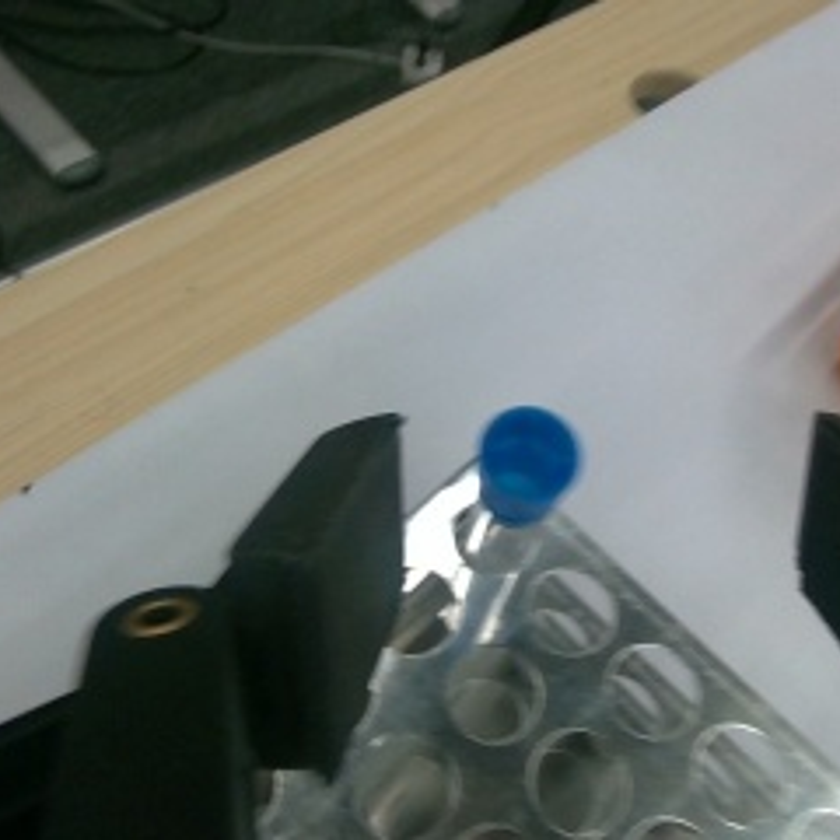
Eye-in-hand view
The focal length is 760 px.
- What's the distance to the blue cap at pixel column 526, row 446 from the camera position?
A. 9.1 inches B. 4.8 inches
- B
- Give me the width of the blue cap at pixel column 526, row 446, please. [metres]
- 0.015 metres
